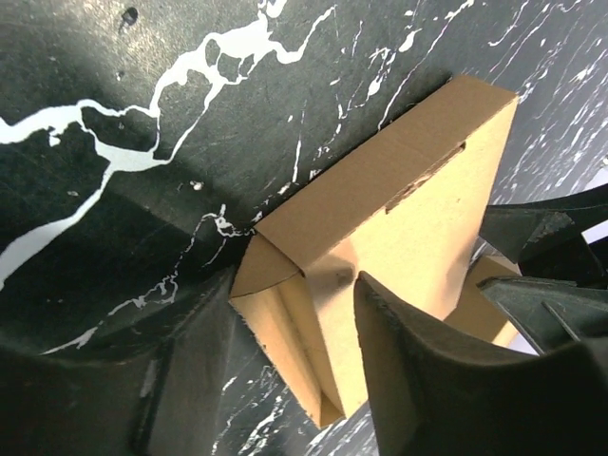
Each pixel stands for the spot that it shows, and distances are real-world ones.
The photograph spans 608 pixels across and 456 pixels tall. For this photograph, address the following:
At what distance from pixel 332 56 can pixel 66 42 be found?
8.0cm

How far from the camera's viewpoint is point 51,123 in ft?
0.270

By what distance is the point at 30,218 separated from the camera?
90 mm

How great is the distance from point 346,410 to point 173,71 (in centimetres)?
22.5

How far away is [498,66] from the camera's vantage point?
0.209 metres

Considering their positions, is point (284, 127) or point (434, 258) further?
point (434, 258)

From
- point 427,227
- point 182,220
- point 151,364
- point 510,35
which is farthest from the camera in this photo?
point 510,35

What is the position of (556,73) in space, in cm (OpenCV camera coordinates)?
(19.6, -11.8, 27.8)

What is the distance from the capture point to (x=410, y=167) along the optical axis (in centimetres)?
14.6

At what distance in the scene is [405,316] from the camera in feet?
0.312

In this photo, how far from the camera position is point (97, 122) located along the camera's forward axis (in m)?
0.088

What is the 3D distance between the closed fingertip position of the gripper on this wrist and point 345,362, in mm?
69

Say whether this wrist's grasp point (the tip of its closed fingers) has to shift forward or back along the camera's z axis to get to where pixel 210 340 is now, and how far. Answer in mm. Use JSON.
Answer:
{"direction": "back", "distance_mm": 37}

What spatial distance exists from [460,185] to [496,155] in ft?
0.099

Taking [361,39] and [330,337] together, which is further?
[330,337]

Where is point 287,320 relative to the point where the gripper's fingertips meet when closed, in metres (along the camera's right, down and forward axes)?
(-0.003, 0.021, 0.016)

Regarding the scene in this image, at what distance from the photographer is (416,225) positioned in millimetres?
165

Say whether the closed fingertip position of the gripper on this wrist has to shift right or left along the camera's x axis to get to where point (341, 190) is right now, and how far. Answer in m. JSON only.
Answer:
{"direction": "right", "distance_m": 0.019}

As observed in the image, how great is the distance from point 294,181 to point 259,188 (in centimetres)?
1.7

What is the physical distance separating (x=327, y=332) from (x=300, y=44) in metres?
0.109

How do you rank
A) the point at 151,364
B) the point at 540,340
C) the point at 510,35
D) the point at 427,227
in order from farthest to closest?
the point at 540,340
the point at 510,35
the point at 427,227
the point at 151,364

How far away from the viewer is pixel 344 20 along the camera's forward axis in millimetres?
121

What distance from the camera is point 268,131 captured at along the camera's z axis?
0.125m

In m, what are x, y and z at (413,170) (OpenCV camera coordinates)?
(0.045, -0.023, 0.145)

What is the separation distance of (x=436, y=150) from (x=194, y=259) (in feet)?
0.340

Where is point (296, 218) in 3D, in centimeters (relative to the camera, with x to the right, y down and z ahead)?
(0.0, -0.4, 14.0)

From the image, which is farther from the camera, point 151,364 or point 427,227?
point 427,227
